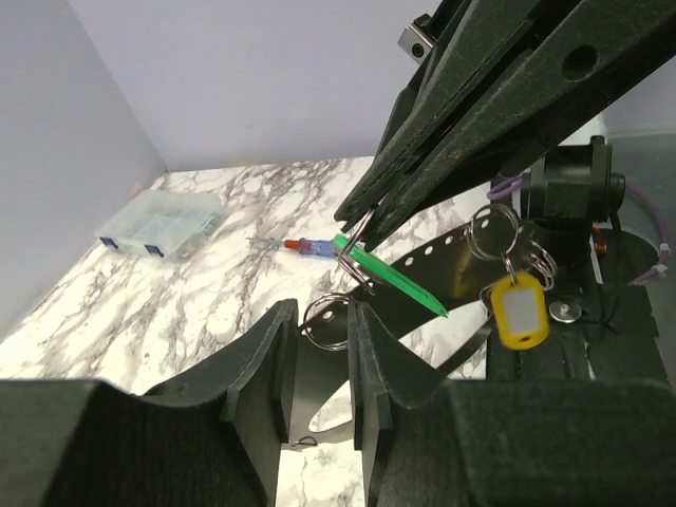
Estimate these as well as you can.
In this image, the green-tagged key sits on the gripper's right.
